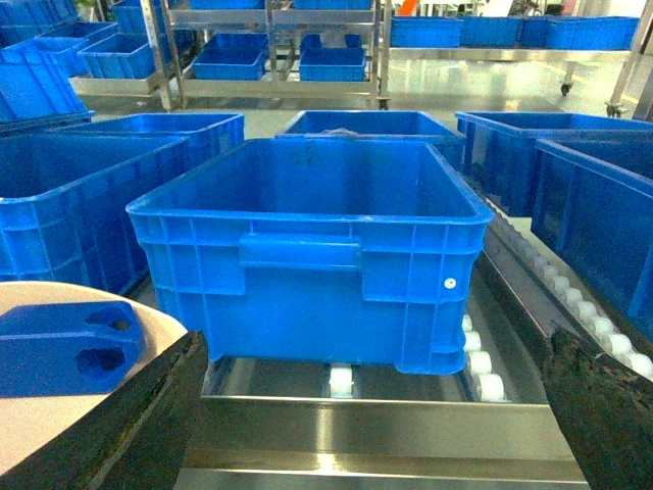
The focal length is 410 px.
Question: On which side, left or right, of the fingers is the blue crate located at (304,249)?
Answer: left

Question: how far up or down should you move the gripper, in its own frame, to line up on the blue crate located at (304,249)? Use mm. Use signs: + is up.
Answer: -93

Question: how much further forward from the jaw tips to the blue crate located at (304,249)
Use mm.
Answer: 212

